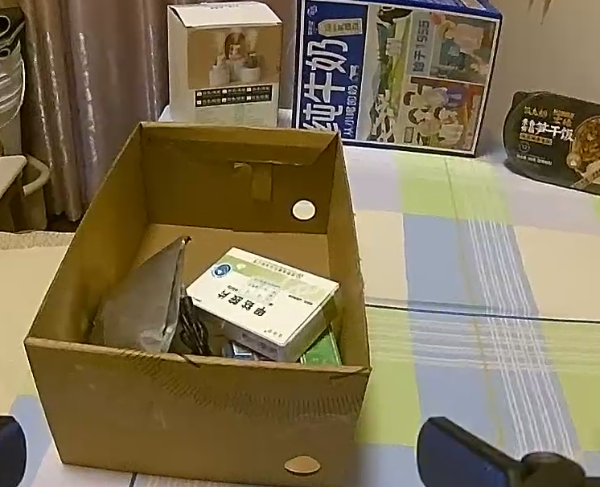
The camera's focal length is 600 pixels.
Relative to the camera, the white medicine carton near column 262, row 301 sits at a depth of 475 millimetres.
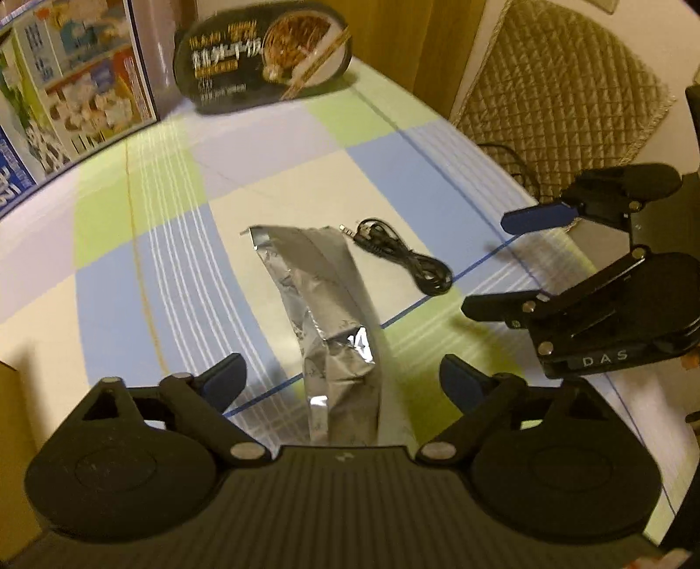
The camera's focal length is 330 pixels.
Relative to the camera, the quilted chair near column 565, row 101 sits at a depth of 496 millimetres.
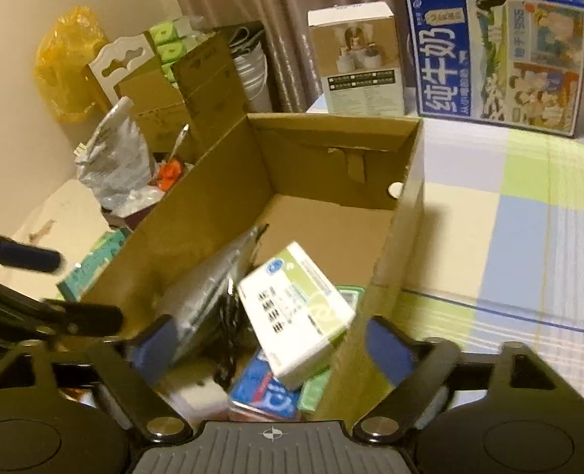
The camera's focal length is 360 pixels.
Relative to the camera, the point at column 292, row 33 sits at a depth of 1417 millimetres.
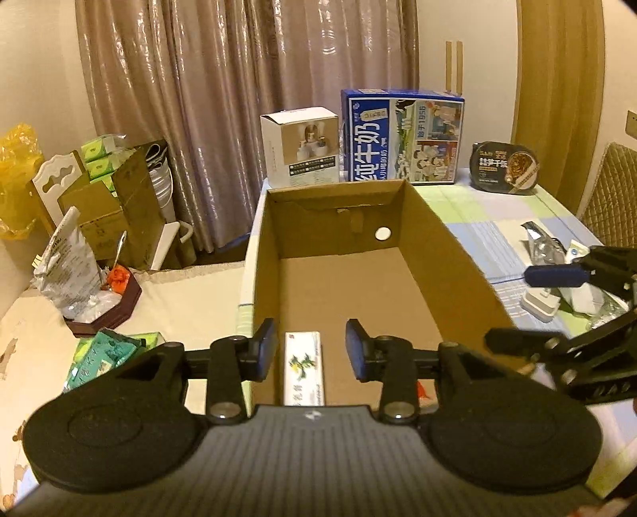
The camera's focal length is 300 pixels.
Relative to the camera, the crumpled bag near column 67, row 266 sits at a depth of 716 millimetres.
